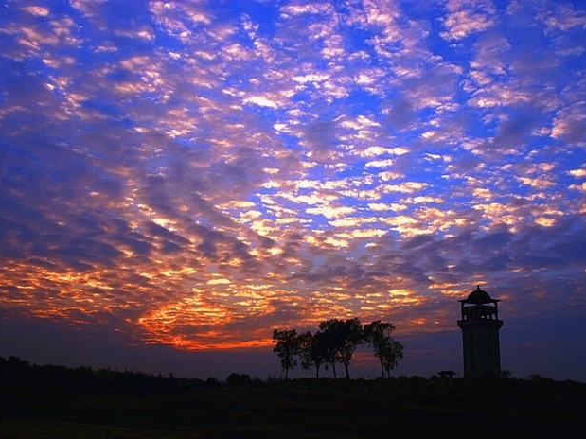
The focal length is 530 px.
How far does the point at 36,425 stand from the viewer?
127 ft

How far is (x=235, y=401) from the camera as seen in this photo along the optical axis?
56.9 m

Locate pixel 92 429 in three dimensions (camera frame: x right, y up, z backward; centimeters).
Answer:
(-1418, -1482, -3745)

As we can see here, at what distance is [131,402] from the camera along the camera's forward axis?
60.4m

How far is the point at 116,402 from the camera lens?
59.6m

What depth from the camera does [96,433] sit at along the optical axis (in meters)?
34.6

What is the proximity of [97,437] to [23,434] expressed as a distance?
15.0ft

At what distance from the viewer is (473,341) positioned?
7757cm

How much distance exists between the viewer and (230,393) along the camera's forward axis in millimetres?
66547

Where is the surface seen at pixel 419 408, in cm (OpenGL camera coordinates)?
(1094, -1630, -4601)

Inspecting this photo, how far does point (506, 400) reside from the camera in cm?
4897

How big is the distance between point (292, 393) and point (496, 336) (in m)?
34.5

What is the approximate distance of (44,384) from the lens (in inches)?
3116

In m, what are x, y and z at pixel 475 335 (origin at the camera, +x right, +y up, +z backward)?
(26.46, -16.81, -77.32)
